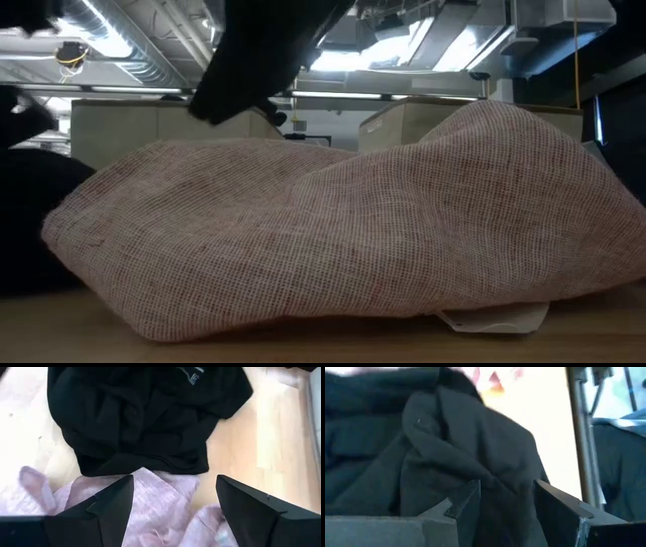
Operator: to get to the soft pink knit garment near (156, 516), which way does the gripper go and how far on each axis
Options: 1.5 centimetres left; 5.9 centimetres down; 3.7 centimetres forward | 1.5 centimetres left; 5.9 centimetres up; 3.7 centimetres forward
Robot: 1.5 centimetres left; 5.9 centimetres down; 3.7 centimetres forward
